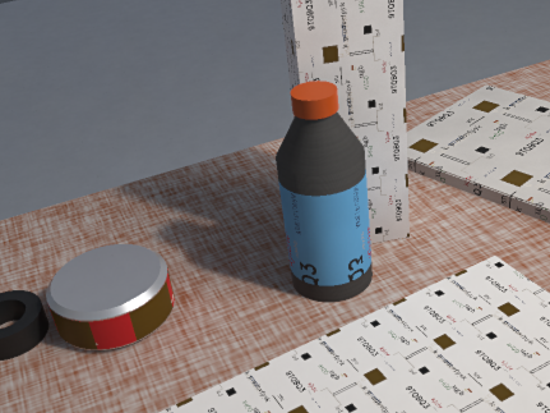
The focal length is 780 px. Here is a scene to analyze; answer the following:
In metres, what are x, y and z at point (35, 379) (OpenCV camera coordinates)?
(-0.159, 0.114, 0.519)

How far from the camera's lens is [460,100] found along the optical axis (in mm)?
769

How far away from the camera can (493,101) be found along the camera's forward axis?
0.758 m

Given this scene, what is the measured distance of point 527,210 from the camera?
607 millimetres

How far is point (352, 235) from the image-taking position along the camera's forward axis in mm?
524

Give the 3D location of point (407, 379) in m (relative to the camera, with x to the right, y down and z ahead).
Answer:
(0.082, 0.107, 0.477)

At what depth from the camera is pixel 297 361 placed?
0.502 m

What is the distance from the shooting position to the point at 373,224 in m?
0.592

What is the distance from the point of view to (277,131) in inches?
112.02

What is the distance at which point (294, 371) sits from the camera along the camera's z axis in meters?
0.495

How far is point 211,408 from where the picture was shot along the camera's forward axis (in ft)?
1.564
